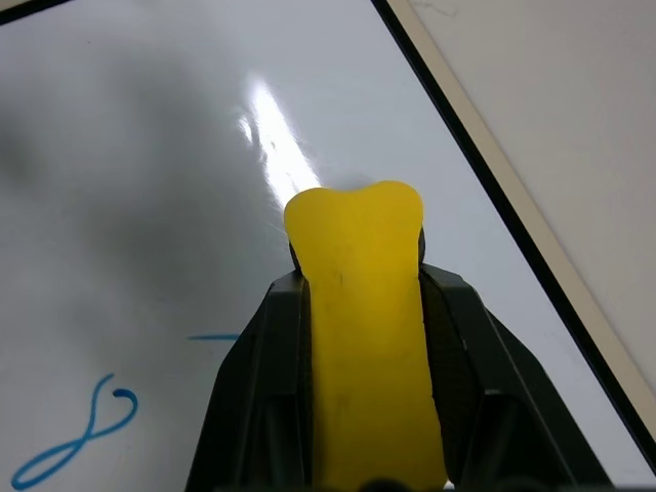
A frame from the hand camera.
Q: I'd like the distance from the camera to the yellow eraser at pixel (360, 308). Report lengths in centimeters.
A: 8.8 cm from the camera.
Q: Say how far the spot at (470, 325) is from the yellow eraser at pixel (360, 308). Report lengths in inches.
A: Straight line: 1.0 in.
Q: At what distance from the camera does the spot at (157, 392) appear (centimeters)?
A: 11.3 cm from the camera.
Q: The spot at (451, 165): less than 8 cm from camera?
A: no
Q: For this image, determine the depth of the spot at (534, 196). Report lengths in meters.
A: Depth: 0.135 m.
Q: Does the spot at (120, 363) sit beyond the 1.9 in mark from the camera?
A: yes
